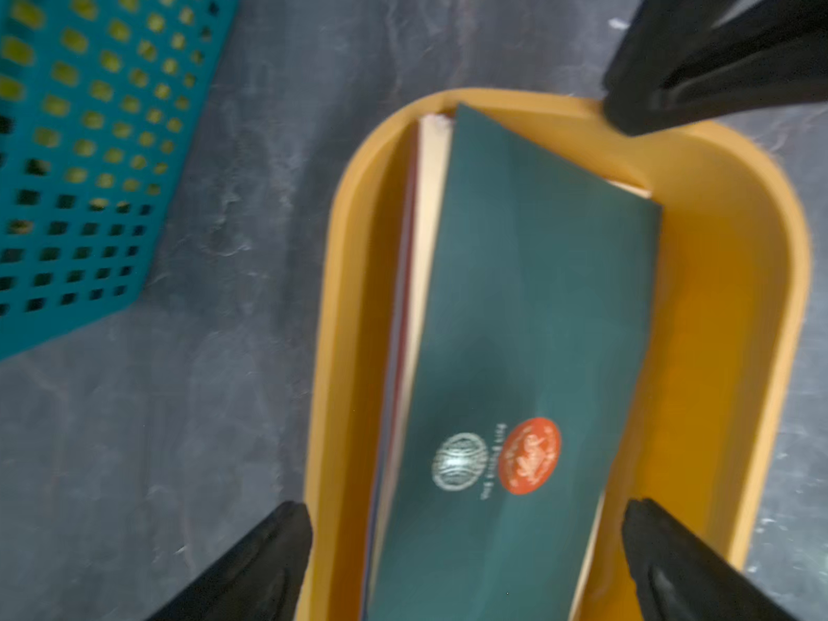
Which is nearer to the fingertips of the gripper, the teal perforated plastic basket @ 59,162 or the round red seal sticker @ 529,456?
The round red seal sticker
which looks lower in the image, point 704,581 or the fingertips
Point 704,581
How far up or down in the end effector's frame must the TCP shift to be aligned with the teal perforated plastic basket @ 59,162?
Up: 7.6 cm
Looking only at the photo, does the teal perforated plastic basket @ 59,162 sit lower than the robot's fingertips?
No
